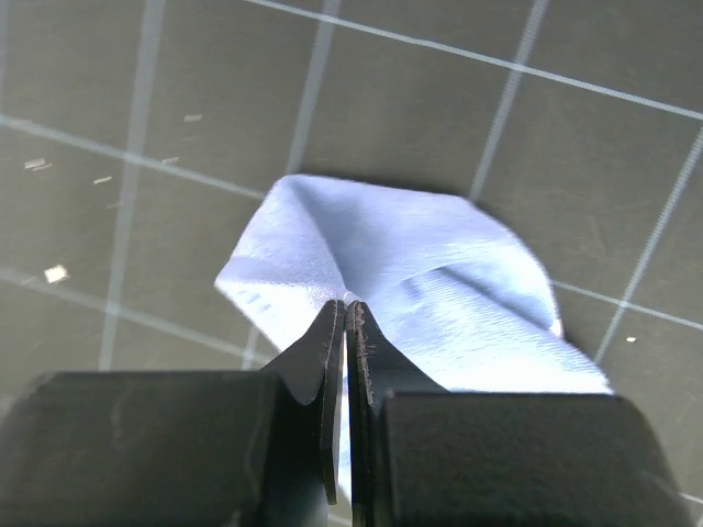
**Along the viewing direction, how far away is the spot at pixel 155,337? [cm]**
30.3 cm

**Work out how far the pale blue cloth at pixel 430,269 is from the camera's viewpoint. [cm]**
23.9 cm

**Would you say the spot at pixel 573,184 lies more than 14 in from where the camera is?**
no

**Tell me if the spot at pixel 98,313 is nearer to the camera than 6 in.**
no

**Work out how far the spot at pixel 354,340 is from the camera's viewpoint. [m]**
0.105 m

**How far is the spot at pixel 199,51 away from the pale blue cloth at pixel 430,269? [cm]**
18.8 cm

